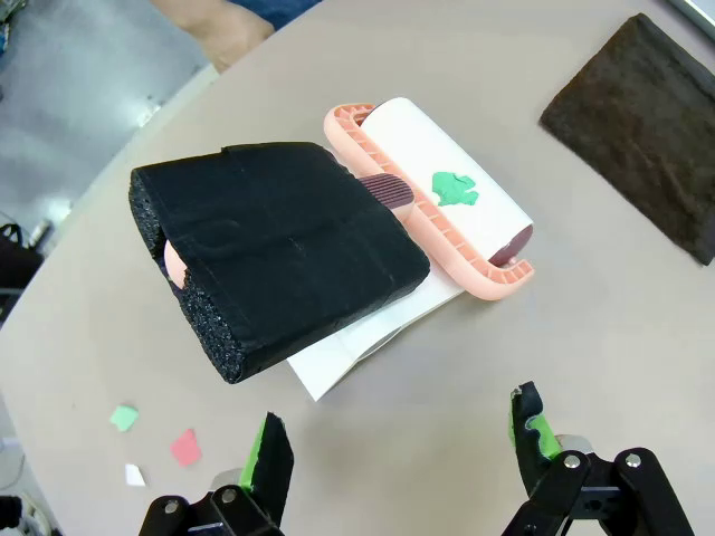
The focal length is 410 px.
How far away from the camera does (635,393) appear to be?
8.86 inches

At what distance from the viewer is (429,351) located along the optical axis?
0.790 feet

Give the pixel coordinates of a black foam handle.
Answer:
(278, 257)

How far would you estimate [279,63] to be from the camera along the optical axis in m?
0.288

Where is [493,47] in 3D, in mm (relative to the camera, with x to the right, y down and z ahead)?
(118, -189, 282)

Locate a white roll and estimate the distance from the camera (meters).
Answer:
(416, 144), 0.200 meters

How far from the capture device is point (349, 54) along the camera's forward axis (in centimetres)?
28.6

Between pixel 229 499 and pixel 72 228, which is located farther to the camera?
pixel 72 228

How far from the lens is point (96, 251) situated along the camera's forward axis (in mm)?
265

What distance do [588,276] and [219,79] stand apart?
31.3cm

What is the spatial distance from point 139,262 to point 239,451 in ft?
0.481

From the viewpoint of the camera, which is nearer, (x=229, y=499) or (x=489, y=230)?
(x=229, y=499)

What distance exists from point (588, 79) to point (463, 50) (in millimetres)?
102

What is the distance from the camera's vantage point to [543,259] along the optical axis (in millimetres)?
247

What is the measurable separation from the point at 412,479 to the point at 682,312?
0.768 ft

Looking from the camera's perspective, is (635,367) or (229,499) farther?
(635,367)

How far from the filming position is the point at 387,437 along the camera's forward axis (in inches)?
9.13

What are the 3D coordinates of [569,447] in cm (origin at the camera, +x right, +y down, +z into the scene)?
(5.7, 4.4, 8.8)

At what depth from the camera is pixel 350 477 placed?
228 millimetres
